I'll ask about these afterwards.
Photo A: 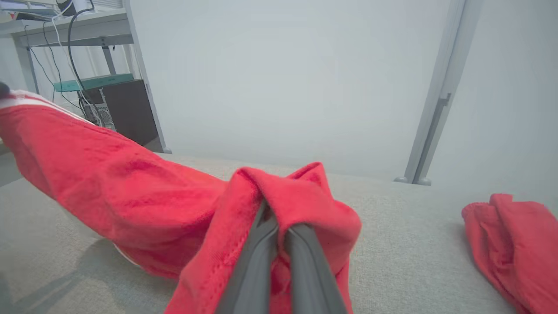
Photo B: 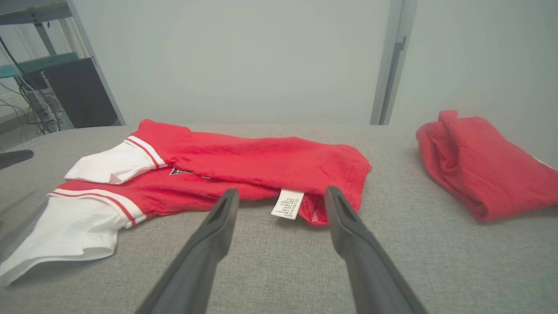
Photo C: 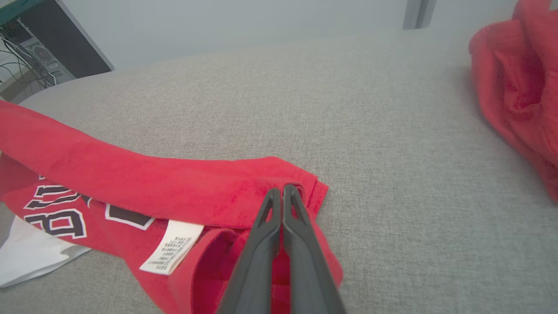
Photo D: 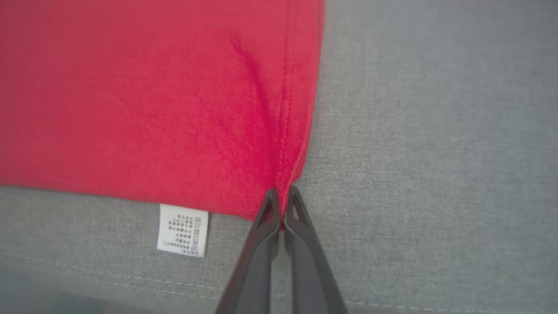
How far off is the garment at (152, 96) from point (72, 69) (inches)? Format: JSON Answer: {"estimate_in": 2.8}
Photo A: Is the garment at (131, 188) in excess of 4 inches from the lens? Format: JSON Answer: {"estimate": true}
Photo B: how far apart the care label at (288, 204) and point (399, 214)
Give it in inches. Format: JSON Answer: {"estimate_in": 4.6}
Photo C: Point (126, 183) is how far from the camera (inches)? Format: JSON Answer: {"estimate_in": 6.2}
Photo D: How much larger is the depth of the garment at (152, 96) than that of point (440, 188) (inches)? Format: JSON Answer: {"estimate_in": 1.4}
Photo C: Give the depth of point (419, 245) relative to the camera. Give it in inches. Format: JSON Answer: {"estimate_in": 5.1}
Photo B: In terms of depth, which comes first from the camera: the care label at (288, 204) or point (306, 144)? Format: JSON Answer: {"estimate": "care label at (288, 204)"}
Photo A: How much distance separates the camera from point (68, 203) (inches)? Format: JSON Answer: {"estimate_in": 6.2}
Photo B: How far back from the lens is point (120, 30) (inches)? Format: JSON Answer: {"estimate_in": 26.1}
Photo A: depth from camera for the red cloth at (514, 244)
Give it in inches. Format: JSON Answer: {"estimate_in": 8.1}
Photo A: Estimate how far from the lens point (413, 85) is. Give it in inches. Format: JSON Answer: {"estimate_in": 22.5}
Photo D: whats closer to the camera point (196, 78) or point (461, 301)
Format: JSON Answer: {"estimate": "point (461, 301)"}
